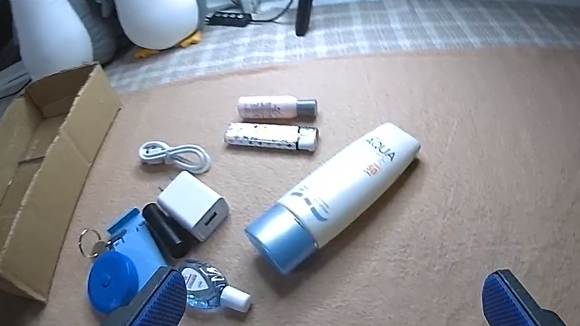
1. Suppose a robot drags the white charger at [192, 205] a little to the left. Relative to the image, is that toward the centre or away from the centre?
Away from the centre
2. Rotate the picture 90 degrees clockwise. Does the pink tube at [277, 108] end up below or above the black charger at [166, 228]?
Below
3. Relative to the white charger at [192, 205], is the camera's pointing error a leftward one?
No
4. If a divider were set up midway between the large white bottle at [337, 194] and the black charger at [166, 228], which compartment would the large white bottle at [337, 194] end up in, from the camera's view: left or right?
Right
5. Sweeping your gaze up the frame from its lower edge, which would you notice first, the pink tube at [277, 108] or the white charger at [192, 205]?
The white charger
